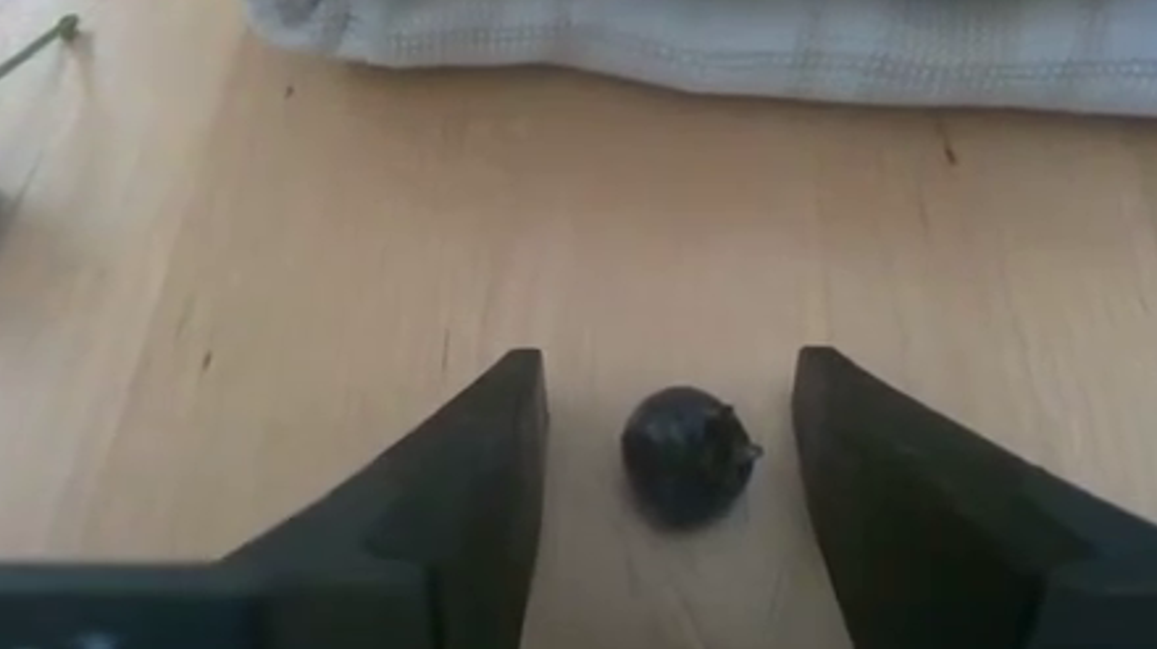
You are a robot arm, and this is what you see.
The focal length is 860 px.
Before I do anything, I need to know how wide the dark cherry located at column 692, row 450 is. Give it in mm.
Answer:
Approx. 17 mm.
